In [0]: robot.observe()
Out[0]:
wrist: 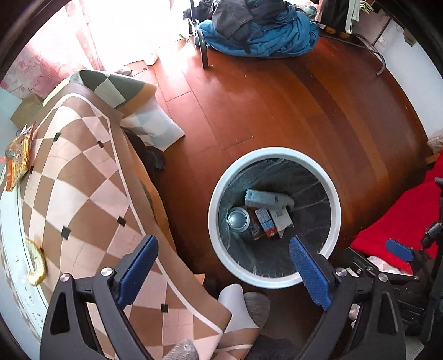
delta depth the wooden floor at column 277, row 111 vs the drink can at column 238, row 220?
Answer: about 0.190 metres
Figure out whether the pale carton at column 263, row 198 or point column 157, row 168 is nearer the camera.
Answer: the pale carton at column 263, row 198
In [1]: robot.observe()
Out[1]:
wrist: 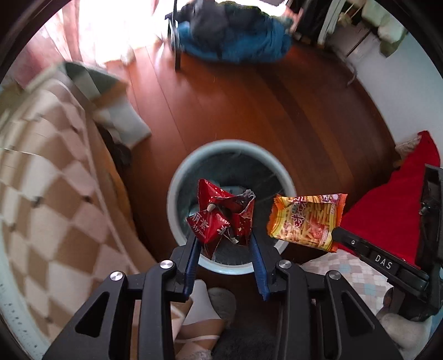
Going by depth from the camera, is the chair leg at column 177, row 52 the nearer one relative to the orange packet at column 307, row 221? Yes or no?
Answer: no
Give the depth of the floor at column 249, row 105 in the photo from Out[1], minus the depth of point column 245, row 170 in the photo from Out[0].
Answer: 0.378 metres
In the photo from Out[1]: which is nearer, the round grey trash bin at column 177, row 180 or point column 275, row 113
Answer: the round grey trash bin at column 177, row 180
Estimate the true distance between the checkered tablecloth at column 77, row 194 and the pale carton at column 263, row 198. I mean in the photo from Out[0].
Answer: about 0.407 metres
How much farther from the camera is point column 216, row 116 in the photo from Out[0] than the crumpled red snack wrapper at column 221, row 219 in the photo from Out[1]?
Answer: 0.500 metres
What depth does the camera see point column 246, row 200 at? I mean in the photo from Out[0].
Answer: about 0.458 metres
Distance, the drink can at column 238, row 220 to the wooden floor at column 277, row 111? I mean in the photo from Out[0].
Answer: about 0.460 metres
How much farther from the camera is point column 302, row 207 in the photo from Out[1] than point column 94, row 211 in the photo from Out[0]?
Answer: 0.062 metres
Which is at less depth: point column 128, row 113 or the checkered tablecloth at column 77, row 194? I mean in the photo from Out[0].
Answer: the checkered tablecloth at column 77, row 194
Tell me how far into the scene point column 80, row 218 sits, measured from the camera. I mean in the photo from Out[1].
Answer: about 0.141 metres
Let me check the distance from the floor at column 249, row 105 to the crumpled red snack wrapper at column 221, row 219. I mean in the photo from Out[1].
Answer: about 0.698 metres
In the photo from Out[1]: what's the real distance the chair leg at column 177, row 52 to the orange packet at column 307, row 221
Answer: about 0.786 metres
